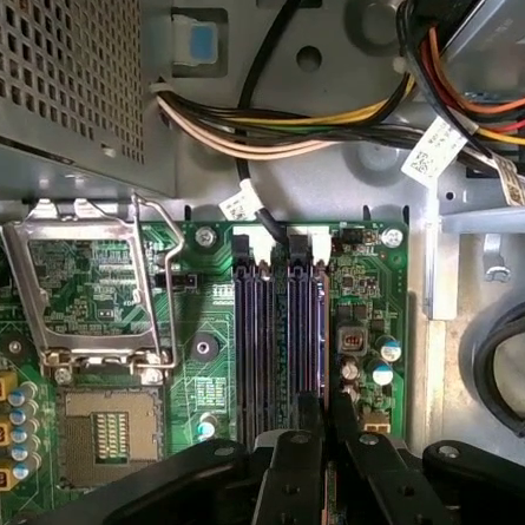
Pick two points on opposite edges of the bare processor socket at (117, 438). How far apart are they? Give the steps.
Actual size ≈ 4.1 cm
Edge pixels: (60, 438), (161, 438)
Size in pixels = 161 − 60 = 101 px
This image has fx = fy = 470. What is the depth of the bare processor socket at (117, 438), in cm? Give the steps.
Distance = focal length × actual size ÷ size in pixels = 470 × 4.1 ÷ 101 = 19.1 cm
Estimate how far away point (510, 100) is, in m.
0.17
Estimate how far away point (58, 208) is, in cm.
15.2
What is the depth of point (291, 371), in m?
0.17
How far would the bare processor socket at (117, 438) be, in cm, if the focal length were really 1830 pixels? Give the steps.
Distance = focal length × actual size ÷ size in pixels = 1830 × 4.1 ÷ 101 = 74.3 cm
